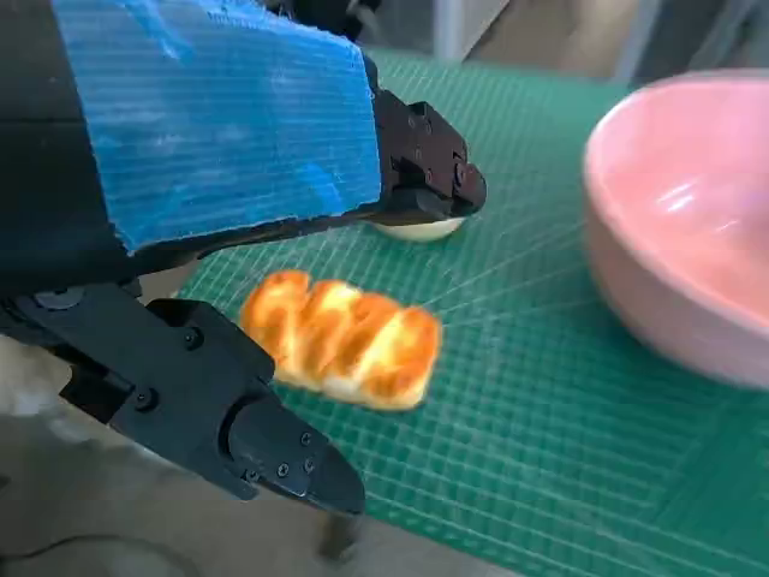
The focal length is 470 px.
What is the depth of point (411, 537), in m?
0.227
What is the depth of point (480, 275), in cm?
31.8
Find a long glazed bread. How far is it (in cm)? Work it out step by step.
Pixel: (343, 340)
Edge pixels: (242, 308), (432, 371)
Apparent size = sqrt((432 - 242)^2 + (371 - 308)^2) = 200 px
Actual size: about 10.8 cm
Depth = focal length * actual size / apparent size = 470 * 10.8 / 200 = 25.4 cm
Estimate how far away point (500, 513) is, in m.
0.228
